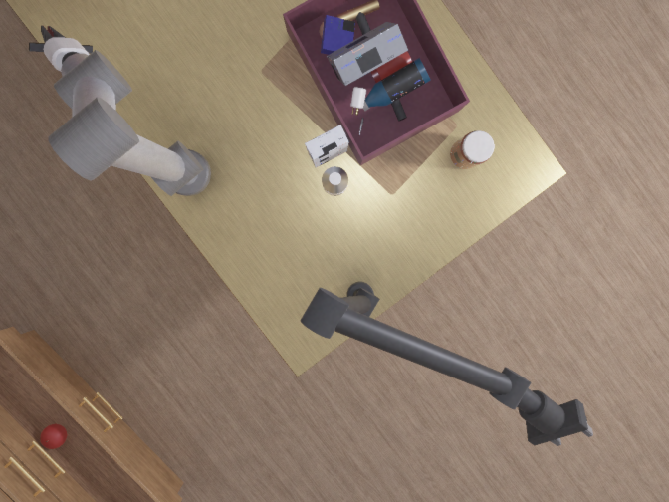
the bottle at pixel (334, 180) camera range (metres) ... 1.30
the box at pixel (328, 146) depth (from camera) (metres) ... 1.26
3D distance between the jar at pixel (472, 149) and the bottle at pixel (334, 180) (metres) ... 0.34
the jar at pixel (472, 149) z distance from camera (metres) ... 1.30
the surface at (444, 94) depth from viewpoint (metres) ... 1.43
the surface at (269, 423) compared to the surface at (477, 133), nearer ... surface at (477, 133)
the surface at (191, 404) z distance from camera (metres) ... 2.14
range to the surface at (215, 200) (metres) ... 1.44
